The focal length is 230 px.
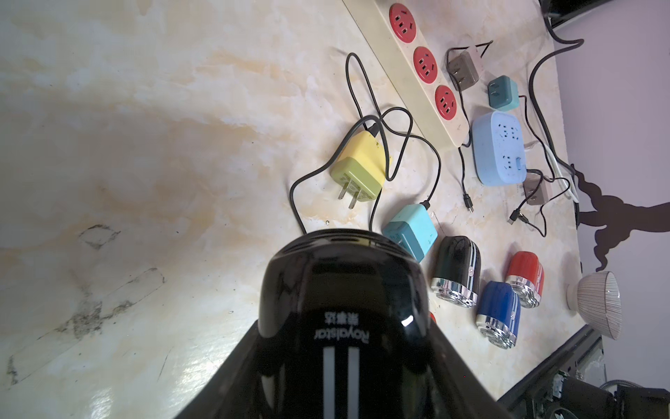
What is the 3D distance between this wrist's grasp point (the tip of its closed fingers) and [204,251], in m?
0.106

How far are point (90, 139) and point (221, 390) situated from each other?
0.149 m

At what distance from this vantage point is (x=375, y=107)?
24.7cm

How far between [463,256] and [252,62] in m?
0.268

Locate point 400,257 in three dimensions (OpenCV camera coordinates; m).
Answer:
(0.021, 0.017, 0.076)

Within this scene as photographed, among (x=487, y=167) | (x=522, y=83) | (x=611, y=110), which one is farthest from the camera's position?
(x=611, y=110)

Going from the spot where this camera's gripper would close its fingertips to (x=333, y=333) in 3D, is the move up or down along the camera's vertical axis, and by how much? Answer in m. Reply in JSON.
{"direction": "up", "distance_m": 0.017}

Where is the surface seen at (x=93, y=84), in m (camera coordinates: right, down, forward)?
(-0.138, -0.062, 0.132)

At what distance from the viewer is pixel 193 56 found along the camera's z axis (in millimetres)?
160

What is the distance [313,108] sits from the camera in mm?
207

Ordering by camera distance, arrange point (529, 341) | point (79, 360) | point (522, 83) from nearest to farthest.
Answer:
point (79, 360) < point (529, 341) < point (522, 83)

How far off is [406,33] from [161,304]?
296 millimetres

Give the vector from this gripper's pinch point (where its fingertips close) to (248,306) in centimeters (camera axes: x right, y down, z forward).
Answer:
(-6.2, 1.8, 6.8)

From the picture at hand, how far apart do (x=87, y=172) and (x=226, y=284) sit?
0.316 ft

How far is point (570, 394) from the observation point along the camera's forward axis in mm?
371

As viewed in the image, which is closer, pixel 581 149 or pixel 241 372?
pixel 241 372

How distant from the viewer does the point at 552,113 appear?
542 millimetres

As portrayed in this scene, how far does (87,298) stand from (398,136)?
0.885 ft

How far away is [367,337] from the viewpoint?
0.064m

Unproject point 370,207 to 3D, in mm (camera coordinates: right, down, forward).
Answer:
(33, 5, 231)

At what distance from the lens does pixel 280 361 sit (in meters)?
0.067

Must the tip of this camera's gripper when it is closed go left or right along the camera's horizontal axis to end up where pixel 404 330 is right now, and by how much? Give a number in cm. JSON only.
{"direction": "right", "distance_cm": 1.9}

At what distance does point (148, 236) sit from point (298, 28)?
0.632ft

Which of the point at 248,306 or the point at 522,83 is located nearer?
the point at 248,306

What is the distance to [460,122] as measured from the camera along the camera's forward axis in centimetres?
27.9

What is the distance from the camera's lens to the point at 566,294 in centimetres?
47.9

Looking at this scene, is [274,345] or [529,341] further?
[529,341]
